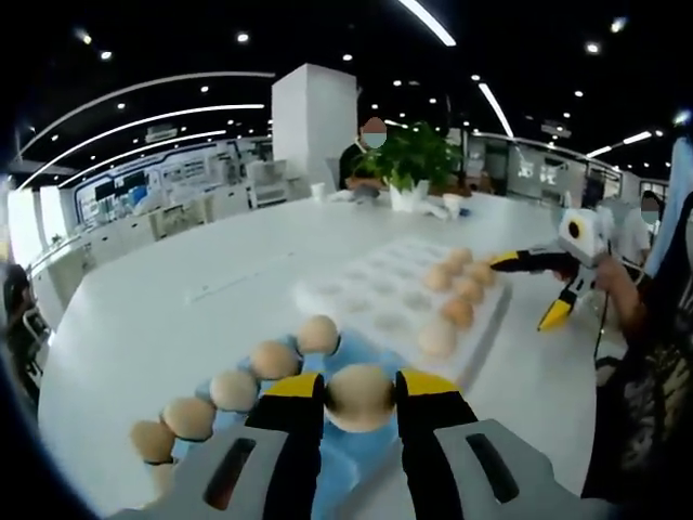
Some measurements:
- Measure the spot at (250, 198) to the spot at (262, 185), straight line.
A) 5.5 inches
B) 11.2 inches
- B
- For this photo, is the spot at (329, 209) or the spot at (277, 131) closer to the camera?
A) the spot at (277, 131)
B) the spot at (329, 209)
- B
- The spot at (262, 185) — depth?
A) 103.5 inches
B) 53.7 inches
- A
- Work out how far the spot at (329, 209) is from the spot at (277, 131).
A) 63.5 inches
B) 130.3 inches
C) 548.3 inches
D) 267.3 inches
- B
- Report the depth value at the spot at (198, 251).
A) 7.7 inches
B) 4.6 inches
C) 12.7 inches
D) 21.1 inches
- D
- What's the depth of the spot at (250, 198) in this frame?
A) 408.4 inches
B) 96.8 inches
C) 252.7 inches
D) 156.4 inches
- B
